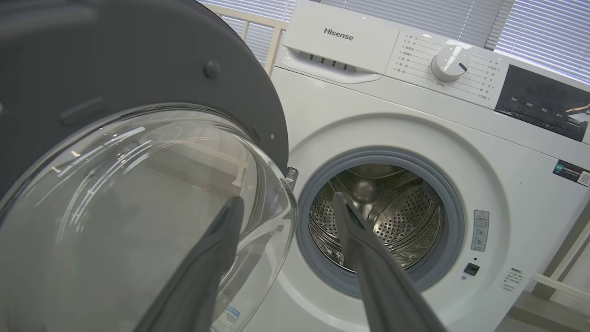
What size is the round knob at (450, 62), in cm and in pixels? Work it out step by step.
Physical span ≈ 6.8 cm
Edges: (436, 77), (465, 49)
Span in the image = √((465 - 436)² + (77 - 49)²) = 40 px
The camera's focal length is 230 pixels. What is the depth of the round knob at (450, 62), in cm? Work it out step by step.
Distance = focal length · physical span / span in the image = 230 · 6.8 / 40 = 39.1 cm
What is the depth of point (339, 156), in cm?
42.4
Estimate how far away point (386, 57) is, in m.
0.390
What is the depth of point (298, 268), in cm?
48.6
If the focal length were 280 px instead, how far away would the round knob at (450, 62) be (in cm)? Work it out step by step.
Distance = focal length · physical span / span in the image = 280 · 6.8 / 40 = 47.6 cm
